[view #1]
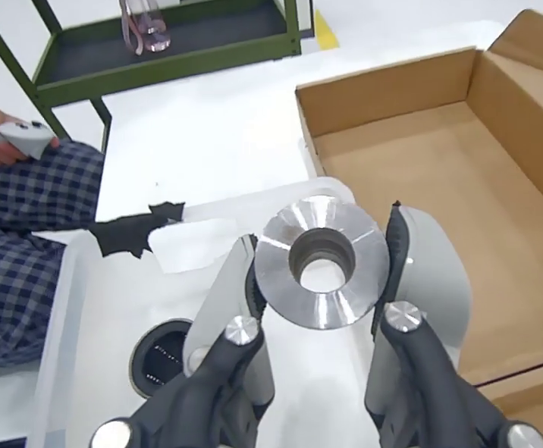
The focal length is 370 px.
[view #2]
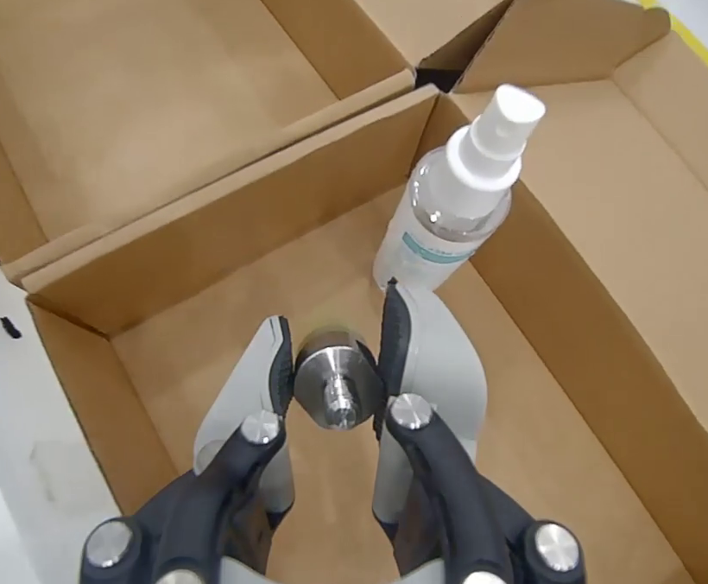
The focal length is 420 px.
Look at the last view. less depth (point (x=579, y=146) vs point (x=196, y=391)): point (x=196, y=391)
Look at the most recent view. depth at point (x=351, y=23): 24 centimetres
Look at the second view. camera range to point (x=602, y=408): 22 centimetres
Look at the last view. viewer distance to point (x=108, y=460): 15 centimetres
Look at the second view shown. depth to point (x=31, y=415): 13 centimetres
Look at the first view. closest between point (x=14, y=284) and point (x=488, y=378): point (x=488, y=378)
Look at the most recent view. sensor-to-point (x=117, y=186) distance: 25 centimetres
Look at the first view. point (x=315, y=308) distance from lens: 10 centimetres
